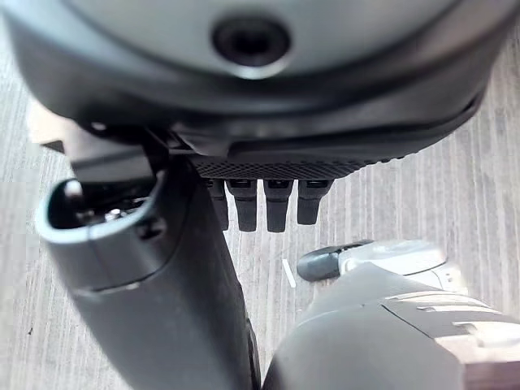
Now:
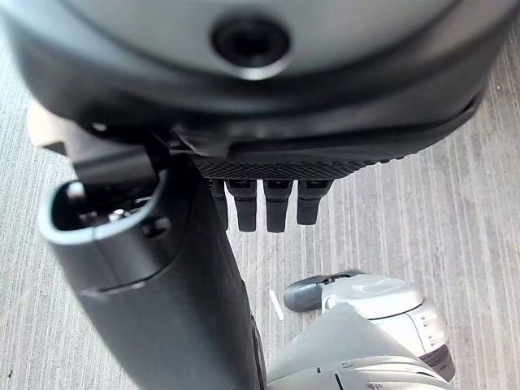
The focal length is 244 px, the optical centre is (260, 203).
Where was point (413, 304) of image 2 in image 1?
[438, 261]
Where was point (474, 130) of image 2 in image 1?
[499, 105]
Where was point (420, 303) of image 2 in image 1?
[444, 261]
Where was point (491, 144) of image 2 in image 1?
[515, 119]
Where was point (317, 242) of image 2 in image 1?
[331, 214]
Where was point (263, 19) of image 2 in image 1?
on the gripper
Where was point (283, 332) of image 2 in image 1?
[295, 299]
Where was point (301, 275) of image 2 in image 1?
[314, 245]
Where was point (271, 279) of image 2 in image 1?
[285, 248]
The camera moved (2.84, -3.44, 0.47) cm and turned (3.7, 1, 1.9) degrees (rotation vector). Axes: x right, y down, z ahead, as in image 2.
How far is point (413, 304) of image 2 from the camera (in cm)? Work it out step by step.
Match in image 1: (438, 261)
Lens distortion: small
Corrected for the turn = (438, 261) rotated by (-3.7, -1, -1.9) degrees = (437, 271)
Shift in y = 271 - 304 = -33 px
Pixels from centre = 271 - 203 = 68 px
Depth = (focal length * move down - pixels from centre * move ahead) / shift = (244 * (-3.44) - 68 * 0.47) / (-33) = (-839.36 - 31.96) / (-33) = -871.32 / (-33) = 26.4 cm
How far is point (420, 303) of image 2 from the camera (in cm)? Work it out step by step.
Match in image 1: (444, 261)
Lens distortion: small
Corrected for the turn = (444, 261) rotated by (-3.7, -1, -1.9) degrees = (442, 271)
Shift in y = 271 - 303 = -32 px
Pixels from centre = 271 - 203 = 68 px
Depth = (focal length * move down - pixels from centre * move ahead) / shift = (244 * (-3.44) - 68 * 0.47) / (-32) = (-839.36 - 31.96) / (-32) = -871.32 / (-32) = 27.2 cm
